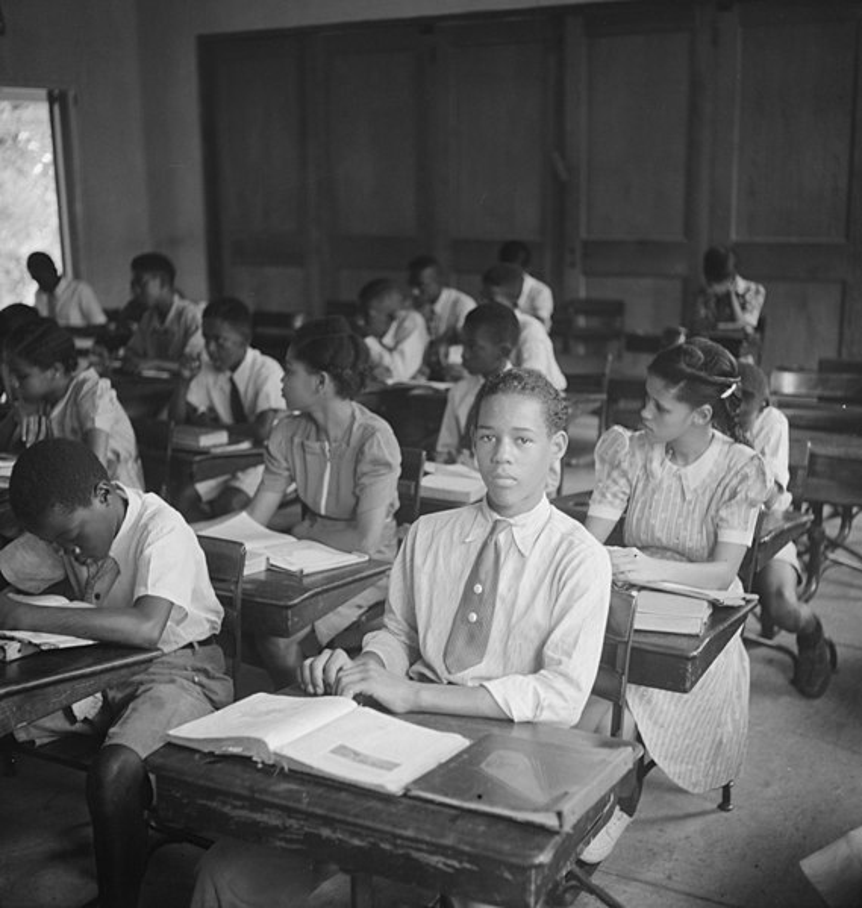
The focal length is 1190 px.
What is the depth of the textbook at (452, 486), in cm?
381.1
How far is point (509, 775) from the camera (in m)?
1.604
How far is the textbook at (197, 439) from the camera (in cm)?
448.8
